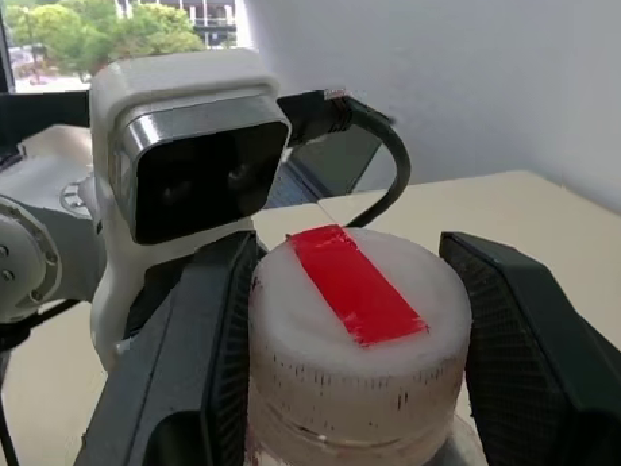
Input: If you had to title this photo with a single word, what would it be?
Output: Grasp
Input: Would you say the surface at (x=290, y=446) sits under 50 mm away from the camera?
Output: Nope
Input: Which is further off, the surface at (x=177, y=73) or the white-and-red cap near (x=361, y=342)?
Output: The surface at (x=177, y=73)
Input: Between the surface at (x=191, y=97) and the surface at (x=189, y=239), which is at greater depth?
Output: The surface at (x=189, y=239)
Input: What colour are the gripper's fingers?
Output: Black
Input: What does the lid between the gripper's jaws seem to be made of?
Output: It seems to be made of white plastic.
